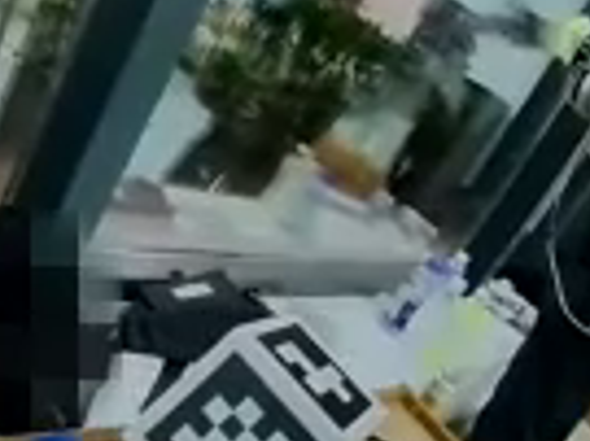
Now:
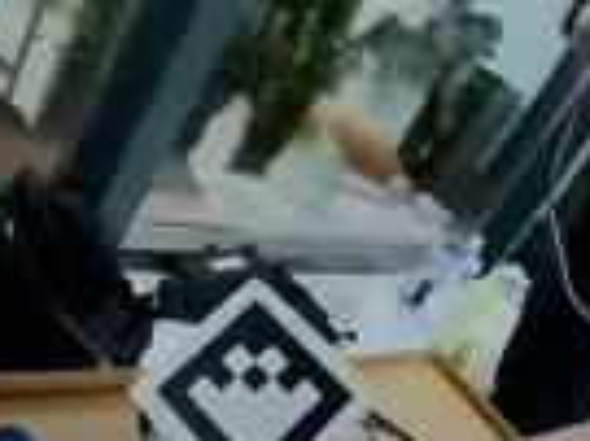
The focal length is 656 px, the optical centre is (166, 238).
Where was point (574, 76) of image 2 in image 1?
[561, 82]
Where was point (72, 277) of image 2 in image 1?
[17, 308]
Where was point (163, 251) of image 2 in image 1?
[125, 278]
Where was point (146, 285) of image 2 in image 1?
[103, 316]
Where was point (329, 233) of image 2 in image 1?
[308, 253]
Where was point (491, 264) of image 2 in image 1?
[477, 281]
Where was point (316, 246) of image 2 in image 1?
[293, 268]
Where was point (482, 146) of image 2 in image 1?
[469, 157]
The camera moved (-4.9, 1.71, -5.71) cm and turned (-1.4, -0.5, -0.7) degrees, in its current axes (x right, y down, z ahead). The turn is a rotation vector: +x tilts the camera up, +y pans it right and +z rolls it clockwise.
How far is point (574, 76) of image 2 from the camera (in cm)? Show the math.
Same point in image 1: (561, 82)
Lens distortion: too large to triangulate
Depth by eye ≈ 185.3 cm
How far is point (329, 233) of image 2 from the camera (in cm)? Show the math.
Same point in image 1: (308, 253)
Lens distortion: small
Corrected for the turn = (308, 253) rotated by (1.4, 0.5, 0.7) degrees = (314, 239)
Parallax in x = 314 - 329 = -15 px
Pixels from centre = 314 - 166 = 148 px
Depth = (focal length × move right - pixels from centre × move ahead) / parallax = (656 × (-4.9) - 148 × (-5.71)) / (-15) = (-3214.4 - (-845.08)) / (-15) = -2369.32 / (-15) = 158.0 cm
